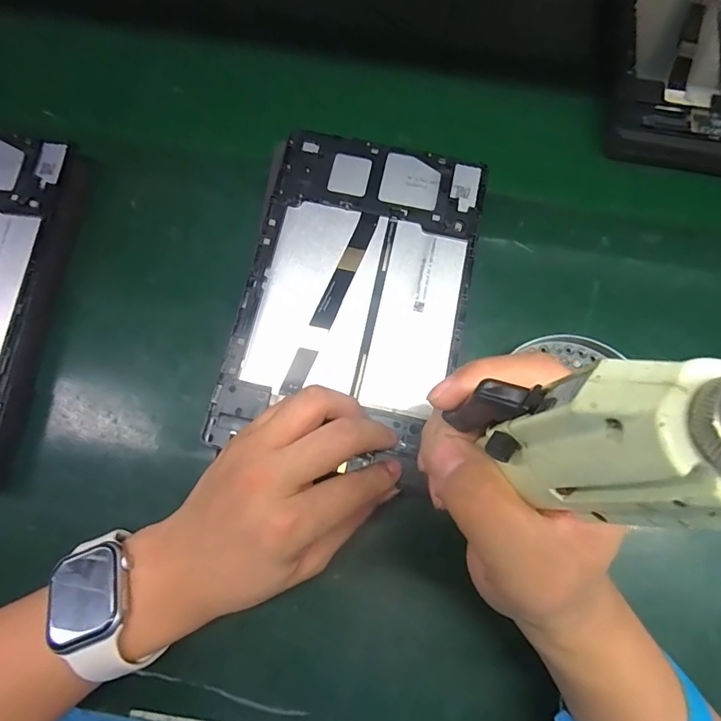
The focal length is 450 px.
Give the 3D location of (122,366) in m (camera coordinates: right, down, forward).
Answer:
(-0.170, 0.005, 0.321)

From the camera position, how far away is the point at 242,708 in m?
0.27

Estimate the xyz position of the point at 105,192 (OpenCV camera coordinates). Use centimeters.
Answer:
(-19.4, -12.7, 34.1)

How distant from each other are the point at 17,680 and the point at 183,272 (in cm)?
26.3

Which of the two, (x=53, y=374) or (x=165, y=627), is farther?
(x=53, y=374)

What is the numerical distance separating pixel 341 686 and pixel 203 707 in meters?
0.08

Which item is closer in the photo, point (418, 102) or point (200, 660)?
point (200, 660)

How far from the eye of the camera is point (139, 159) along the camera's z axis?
35.5 centimetres

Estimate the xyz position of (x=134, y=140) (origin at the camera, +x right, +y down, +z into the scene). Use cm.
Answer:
(-18.1, -17.6, 35.8)

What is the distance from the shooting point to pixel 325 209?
12.68 inches

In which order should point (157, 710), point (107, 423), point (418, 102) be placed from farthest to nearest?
1. point (418, 102)
2. point (107, 423)
3. point (157, 710)

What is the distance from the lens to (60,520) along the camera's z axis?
28.6cm

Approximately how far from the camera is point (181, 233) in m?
0.35

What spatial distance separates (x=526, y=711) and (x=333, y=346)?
255 millimetres

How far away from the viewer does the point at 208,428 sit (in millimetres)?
282

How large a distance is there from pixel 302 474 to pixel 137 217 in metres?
0.25

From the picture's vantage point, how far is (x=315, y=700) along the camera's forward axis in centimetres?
26.9

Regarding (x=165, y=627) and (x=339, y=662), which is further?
(x=339, y=662)

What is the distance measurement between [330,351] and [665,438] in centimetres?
22.7

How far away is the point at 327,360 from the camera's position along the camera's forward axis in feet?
0.97

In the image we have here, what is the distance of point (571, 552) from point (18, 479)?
0.32 meters

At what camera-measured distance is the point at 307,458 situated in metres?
0.23

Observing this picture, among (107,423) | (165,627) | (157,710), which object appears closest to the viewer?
(165,627)
